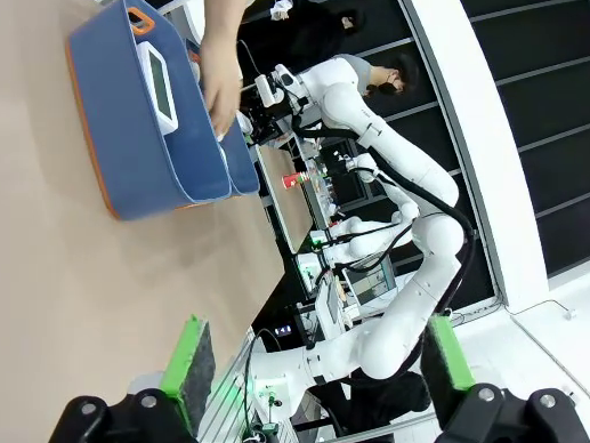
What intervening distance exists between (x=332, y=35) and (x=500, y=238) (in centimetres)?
276.7

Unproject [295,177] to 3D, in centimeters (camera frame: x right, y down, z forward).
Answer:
(0.0, -26.6, 249.8)

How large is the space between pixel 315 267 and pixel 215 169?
1.651m

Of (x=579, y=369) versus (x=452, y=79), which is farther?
(x=452, y=79)

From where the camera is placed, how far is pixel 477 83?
3.916m

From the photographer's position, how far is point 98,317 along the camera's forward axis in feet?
1.172

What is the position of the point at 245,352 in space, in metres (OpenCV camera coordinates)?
(-0.126, 0.335, 1.022)

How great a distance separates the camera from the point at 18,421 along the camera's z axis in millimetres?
220

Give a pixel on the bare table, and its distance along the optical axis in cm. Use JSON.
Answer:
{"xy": [17, 279], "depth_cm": 27.2}

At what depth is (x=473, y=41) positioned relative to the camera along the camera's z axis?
3863 mm

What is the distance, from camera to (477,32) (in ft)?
12.625

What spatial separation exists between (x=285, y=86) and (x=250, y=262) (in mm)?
422

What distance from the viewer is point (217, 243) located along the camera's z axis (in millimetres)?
736

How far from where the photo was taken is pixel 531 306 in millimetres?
4035

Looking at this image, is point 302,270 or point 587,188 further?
point 587,188

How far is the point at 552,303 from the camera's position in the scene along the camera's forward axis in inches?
150.74

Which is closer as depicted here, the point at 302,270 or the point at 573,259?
the point at 302,270

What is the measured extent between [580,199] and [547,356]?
1.980 metres
